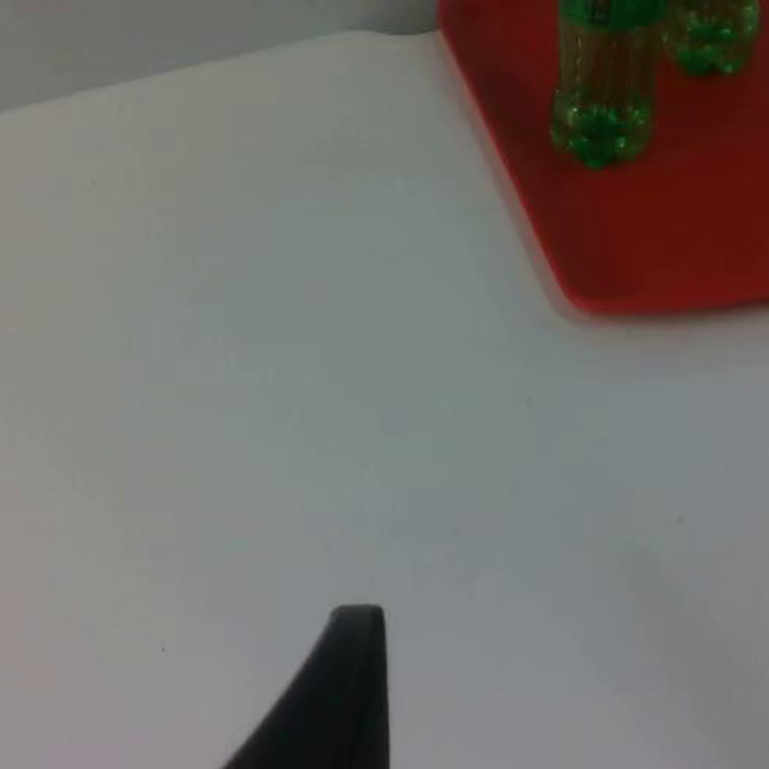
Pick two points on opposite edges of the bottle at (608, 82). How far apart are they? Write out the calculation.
Physical size ≈ 5.5 cm
Edge pixels: (560, 79), (653, 85)
Size in the image = √((653 - 560)² + (85 - 79)²) = 93 px
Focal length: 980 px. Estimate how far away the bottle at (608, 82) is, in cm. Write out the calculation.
Distance = focal length · physical size / size in the image = 980 · 5.5 / 93 = 58.0 cm
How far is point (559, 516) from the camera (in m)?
0.46
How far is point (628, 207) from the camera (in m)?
0.59
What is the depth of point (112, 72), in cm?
71.3
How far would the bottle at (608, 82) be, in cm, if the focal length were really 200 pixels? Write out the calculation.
Distance = focal length · physical size / size in the image = 200 · 5.5 / 93 = 11.8 cm
